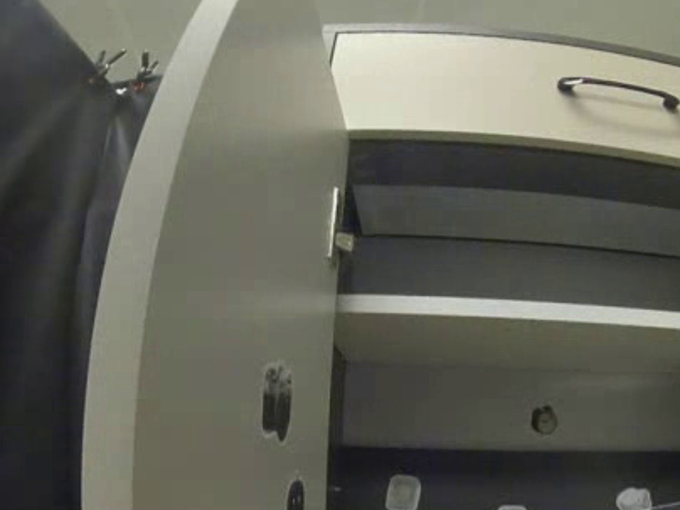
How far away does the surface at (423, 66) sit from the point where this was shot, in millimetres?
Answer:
439 mm.
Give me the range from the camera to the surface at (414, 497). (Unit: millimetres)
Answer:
541 mm.
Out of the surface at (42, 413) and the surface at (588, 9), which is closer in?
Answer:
The surface at (42, 413).
